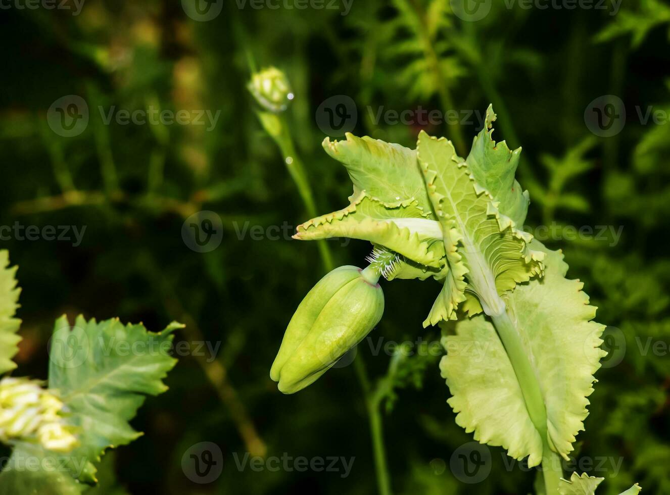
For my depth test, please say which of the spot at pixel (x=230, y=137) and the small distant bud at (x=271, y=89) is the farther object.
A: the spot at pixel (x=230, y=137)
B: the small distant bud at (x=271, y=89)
A
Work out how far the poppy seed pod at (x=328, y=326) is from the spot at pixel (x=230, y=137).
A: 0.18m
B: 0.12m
A
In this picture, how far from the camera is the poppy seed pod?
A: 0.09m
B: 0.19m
B
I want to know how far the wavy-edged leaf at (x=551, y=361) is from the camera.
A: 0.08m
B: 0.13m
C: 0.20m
C
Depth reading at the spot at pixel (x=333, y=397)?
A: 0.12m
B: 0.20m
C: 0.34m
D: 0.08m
C
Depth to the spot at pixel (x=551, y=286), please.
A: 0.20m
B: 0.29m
A
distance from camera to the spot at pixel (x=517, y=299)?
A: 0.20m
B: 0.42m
A
